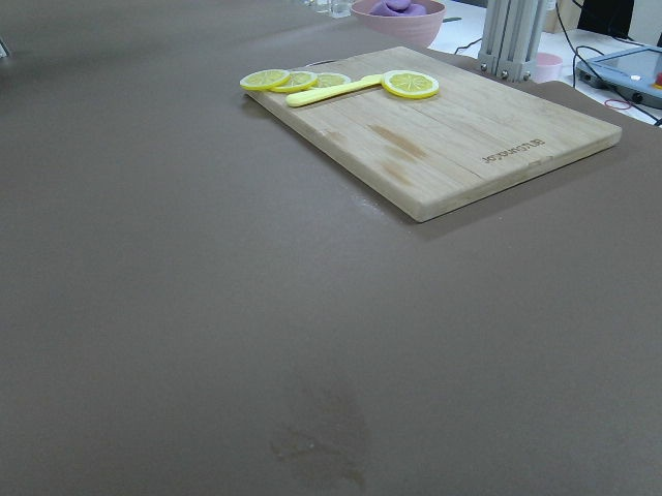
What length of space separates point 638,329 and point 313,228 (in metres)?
0.21

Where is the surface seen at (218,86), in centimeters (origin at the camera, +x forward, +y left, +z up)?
(59.3, 14.1, 19.9)

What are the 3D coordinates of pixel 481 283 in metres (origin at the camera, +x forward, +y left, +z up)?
(0.298, -0.093, -0.023)

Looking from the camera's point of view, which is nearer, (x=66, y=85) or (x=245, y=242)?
(x=245, y=242)

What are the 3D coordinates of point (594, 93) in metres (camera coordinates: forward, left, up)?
(0.838, -0.460, 0.269)

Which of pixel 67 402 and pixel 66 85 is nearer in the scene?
pixel 67 402

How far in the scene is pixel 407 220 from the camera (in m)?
0.35

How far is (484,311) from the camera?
0.917ft

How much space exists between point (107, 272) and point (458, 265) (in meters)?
0.23

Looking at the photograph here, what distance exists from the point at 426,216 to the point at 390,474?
0.632 ft

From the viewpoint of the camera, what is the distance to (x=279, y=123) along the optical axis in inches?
19.66

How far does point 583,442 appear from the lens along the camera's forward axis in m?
0.21

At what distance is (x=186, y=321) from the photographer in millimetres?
277

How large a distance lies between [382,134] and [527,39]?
24.2 cm

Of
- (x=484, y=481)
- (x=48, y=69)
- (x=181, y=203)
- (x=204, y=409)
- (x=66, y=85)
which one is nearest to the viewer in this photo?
(x=484, y=481)

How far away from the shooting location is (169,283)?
303 millimetres

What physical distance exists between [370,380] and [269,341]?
6.1 centimetres

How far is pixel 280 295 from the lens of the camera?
11.56 inches

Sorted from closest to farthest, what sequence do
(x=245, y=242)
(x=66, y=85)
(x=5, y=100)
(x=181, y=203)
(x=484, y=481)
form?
(x=484, y=481), (x=245, y=242), (x=181, y=203), (x=5, y=100), (x=66, y=85)

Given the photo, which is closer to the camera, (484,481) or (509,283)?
(484,481)

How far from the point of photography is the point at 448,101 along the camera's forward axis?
492 mm

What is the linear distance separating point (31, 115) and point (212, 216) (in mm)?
323

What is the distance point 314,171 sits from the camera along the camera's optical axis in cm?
41.7
